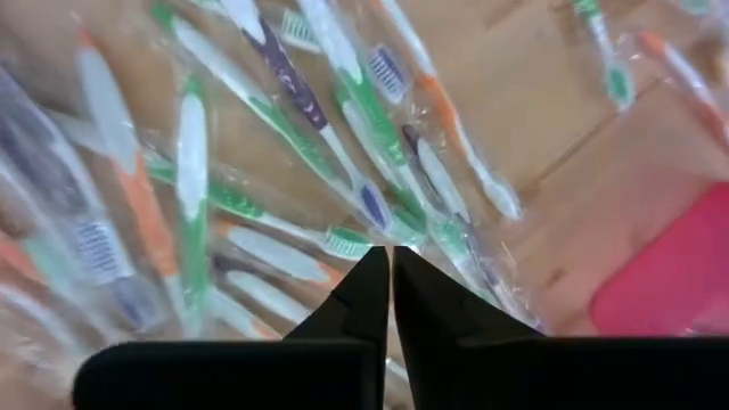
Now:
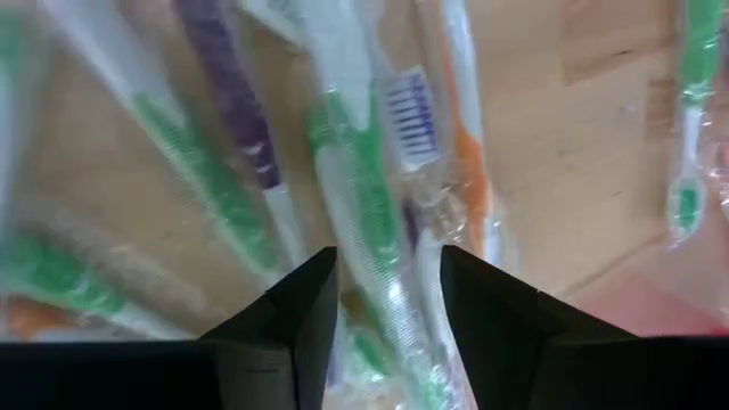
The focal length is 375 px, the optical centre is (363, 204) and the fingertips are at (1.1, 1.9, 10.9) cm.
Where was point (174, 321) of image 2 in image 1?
[291, 220]
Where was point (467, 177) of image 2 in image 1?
[432, 100]
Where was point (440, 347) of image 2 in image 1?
[456, 214]
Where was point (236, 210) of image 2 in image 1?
[307, 145]
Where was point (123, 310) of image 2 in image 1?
[264, 215]
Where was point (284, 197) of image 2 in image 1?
[330, 131]
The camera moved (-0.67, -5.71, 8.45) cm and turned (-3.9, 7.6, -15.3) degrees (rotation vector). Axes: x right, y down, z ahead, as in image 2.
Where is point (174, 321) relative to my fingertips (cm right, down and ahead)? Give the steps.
In image 1: (291, 220)
Lens distortion: small
Corrected for the turn = (291, 220) rotated by (3.9, -7.6, 15.3) degrees = (240, 168)
Shift in y = 168 - 321 = -153 px
Pixels from centre = 168 - 204 = -36 px
Depth = (focal length × move down - pixels from centre × move ahead) / shift = (375 × (-5.71) - (-36) × 8.45) / (-153) = (-2141.25 - (-304.2)) / (-153) = -1837.05 / (-153) = 12.0 cm
Right of the camera = (x - centre x) × depth / focal length = (174 - 363) × 12.0 / 375 = -6.0 cm
Down from the camera = (y - centre y) × depth / focal length = (321 - 204) × 12.0 / 375 = 3.7 cm
Offset = (right, down, depth) - fingertips = (-6.0, 3.7, 12.0) - (1.1, 1.9, 10.9) = (-7.1, 1.8, 1.1) cm
Between the fingers? no
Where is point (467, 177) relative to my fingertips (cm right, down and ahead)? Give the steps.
In image 1: (432, 100)
Lens distortion: small
Corrected for the turn = (432, 100) rotated by (3.9, -7.6, 15.3) degrees = (411, 90)
Shift in y = 90 - 177 = -87 px
Pixels from centre = 90 - 204 = -114 px
Depth = (focal length × move down - pixels from centre × move ahead) / shift = (375 × (-5.71) - (-114) × 8.45) / (-87) = (-2141.25 - (-963.3)) / (-87) = -1177.95 / (-87) = 13.5 cm
Right of the camera = (x - centre x) × depth / focal length = (467 - 363) × 13.5 / 375 = 3.7 cm
Down from the camera = (y - centre y) × depth / focal length = (177 - 204) × 13.5 / 375 = -1.0 cm
Offset = (right, down, depth) - fingertips = (3.7, -1.0, 13.5) - (1.1, 1.9, 10.9) = (2.6, -2.9, 2.6) cm
Between the fingers? no
